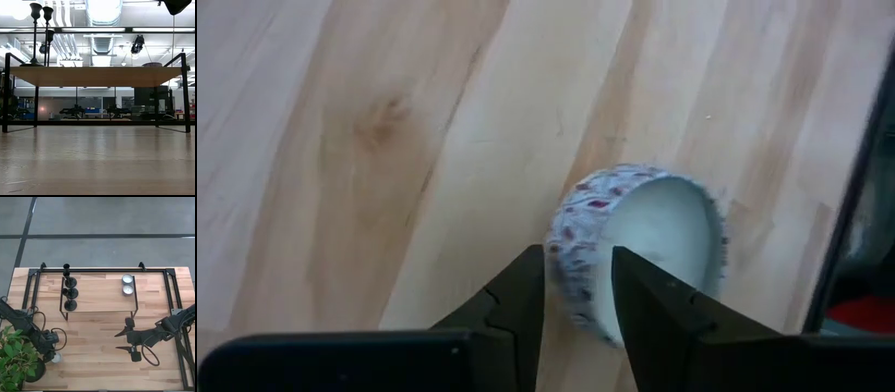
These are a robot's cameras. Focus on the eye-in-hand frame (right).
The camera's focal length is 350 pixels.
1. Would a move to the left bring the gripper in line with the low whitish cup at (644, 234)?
no
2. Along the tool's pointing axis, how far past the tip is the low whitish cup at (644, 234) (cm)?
1.9
